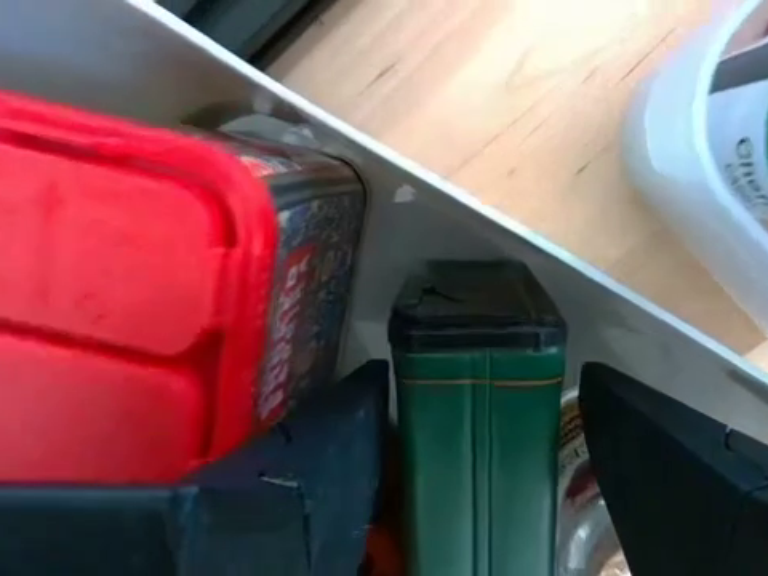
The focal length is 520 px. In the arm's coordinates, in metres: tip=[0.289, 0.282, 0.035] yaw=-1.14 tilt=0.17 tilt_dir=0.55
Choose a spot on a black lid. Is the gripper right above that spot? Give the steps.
Black lid: pixel (471, 304)
Going straight down, the gripper lands at: (483, 383)
Offset right in the picture ~ -0.003 m
Offset up in the picture ~ 0.020 m
Picture right, in the arm's axes = (cos(yaw), sin(yaw)) = (cos(-1.14), sin(-1.14)) = (0.418, -0.909)
Picture up, in the arm's axes = (-sin(yaw), cos(yaw)) = (0.909, 0.418)
Move = offset right * picture right + offset up * picture up = -0.003 * (0.418, -0.909) + 0.020 * (0.909, 0.418) = (0.017, 0.011) m
Target = tip + move = (0.289, 0.282) + (0.017, 0.011) = (0.306, 0.293) m
Distance to move = sqrt(0.017**2 + 0.011**2) = 0.02025 m
Lined up (within 0.02 m)? 0.02025 >= 0.02, so no
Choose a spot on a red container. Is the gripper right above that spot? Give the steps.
Red container: pixel (98, 221)
Going straight down, the gripper lands at: (483, 383)
Offset right in the picture ~ -0.045 m
Offset up in the picture ~ 0.036 m
Picture right, in the arm's axes = (cos(yaw), sin(yaw)) = (cos(-1.14), sin(-1.14)) = (0.418, -0.909)
Picture up, in the arm's axes = (-sin(yaw), cos(yaw)) = (0.909, 0.418)
Move = offset right * picture right + offset up * picture up = -0.045 * (0.418, -0.909) + 0.036 * (0.909, 0.418) = (0.014, 0.056) m
Target = tip + move = (0.289, 0.282) + (0.014, 0.056) = (0.303, 0.338) m
Distance to move = sqrt(0.014**2 + 0.056**2) = 0.058 m
Lined up (within 0.02 m)? 0.058 >= 0.02, so no
